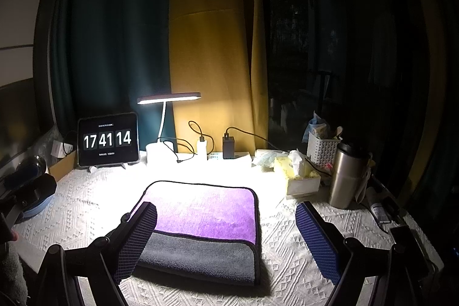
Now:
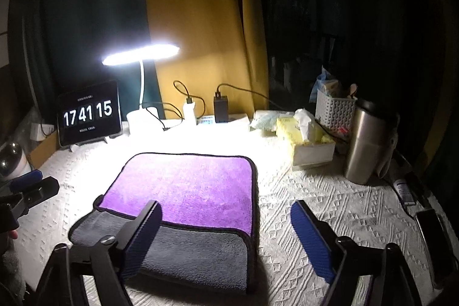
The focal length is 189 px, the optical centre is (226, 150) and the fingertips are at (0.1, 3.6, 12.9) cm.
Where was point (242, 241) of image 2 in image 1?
[249, 248]
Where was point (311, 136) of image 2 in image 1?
[301, 172]
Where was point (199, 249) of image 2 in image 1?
[217, 254]
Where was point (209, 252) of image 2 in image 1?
[225, 256]
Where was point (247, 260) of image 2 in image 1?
[254, 261]
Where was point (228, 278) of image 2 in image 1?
[241, 273]
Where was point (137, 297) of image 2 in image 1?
[167, 292]
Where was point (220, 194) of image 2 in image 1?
[230, 216]
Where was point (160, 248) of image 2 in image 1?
[186, 254]
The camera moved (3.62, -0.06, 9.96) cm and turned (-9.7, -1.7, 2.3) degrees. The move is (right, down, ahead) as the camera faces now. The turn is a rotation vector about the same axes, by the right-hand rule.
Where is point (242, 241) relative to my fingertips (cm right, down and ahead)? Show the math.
Same point in image 1: (249, 248)
Lens distortion: too large to triangulate
Depth by eye ≈ 23.6 cm
Right of the camera ≈ 2.1 cm
Down from the camera ≈ 12.5 cm
From the fingertips = (right, down, depth) − fingertips = (2.1, 12.5, 23.6) − (0.1, 3.6, 12.9) = (2.0, 8.9, 10.7) cm
Would closing now pinch that exact spot? no
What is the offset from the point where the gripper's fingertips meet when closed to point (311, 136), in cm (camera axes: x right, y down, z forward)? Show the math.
Same point in image 1: (301, 172)
Lens distortion: small
With the camera's turn undone = (301, 172) rotated by (9.7, 1.7, -2.3) degrees = (307, 137)
Parallax in x = 307 − 311 = -4 px, too small to triangulate
Depth by eye ≈ 32.7 cm
Right of the camera ≈ 15.8 cm
Down from the camera ≈ -2.6 cm
From the fingertips = (right, down, depth) − fingertips = (15.8, -2.6, 32.7) − (0.1, 3.6, 12.9) = (15.7, -6.2, 19.8) cm
Would closing now pinch that exact spot? no
